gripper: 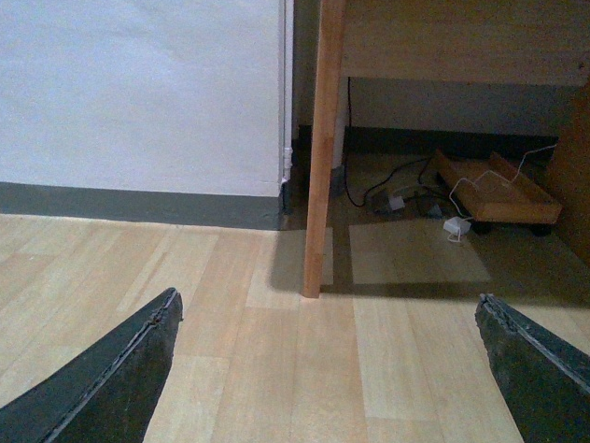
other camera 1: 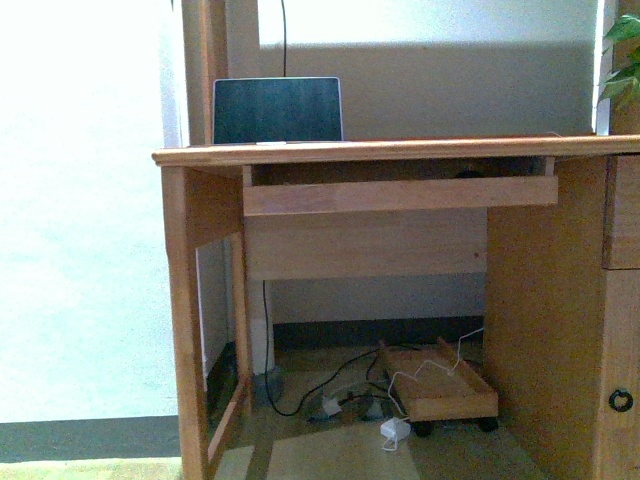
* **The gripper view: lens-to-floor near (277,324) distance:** 78.7 cm
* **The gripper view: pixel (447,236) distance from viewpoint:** 109.2 cm
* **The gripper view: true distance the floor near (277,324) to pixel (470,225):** 70.8 cm
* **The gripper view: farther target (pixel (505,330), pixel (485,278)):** pixel (485,278)
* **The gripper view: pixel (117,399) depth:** 7.1 cm
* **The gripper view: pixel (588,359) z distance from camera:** 7.3 cm
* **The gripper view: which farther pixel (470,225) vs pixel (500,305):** pixel (470,225)
